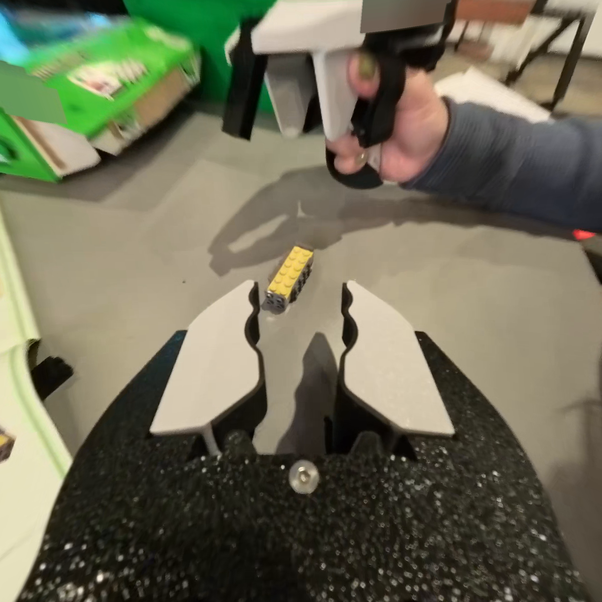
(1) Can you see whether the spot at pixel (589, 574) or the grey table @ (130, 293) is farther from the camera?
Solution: the grey table @ (130, 293)
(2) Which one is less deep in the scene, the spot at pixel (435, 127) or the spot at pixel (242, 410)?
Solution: the spot at pixel (242, 410)
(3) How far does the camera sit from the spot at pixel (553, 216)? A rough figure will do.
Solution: 23 cm
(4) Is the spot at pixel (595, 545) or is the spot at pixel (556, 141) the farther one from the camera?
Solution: the spot at pixel (556, 141)
